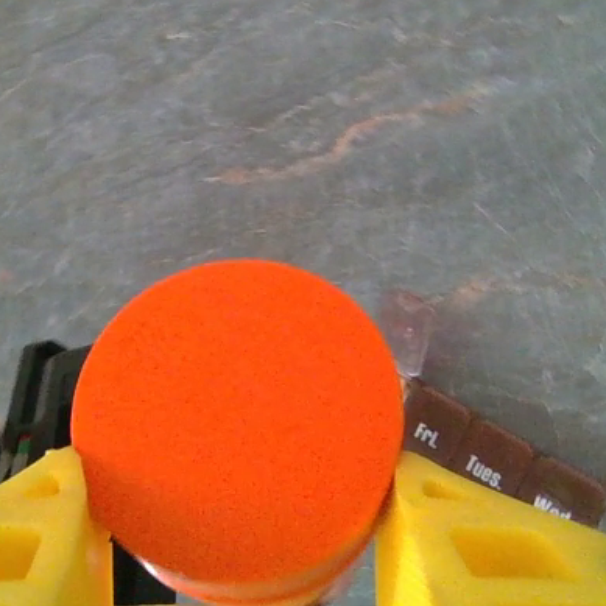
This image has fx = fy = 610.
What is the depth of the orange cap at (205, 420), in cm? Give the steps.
Actual span ≈ 4.7 cm
Opposite edges: (78, 378), (391, 482)
Span in the image = √((391 − 78)² + (482 − 378)²) = 330 px
Distance = focal length × actual span ÷ span in the image = 610 × 4.7 ÷ 330 = 8.7 cm
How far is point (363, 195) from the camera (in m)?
0.339
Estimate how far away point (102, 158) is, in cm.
46.7
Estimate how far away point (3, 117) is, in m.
0.551
